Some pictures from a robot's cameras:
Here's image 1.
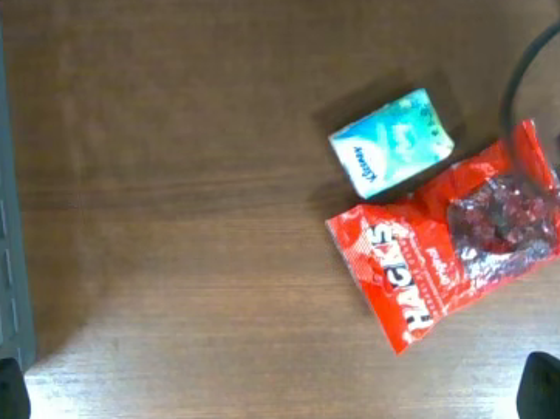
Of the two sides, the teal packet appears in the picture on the right.
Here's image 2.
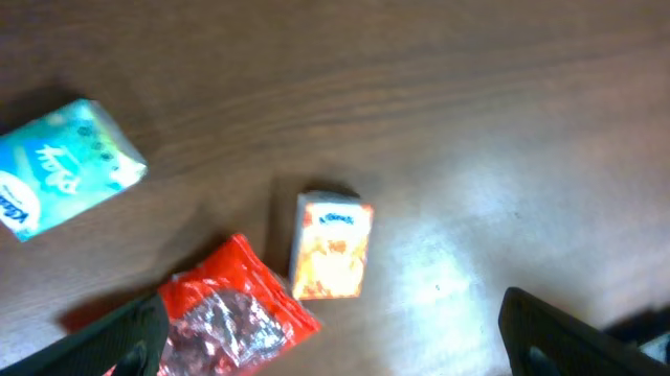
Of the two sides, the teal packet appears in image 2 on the left.
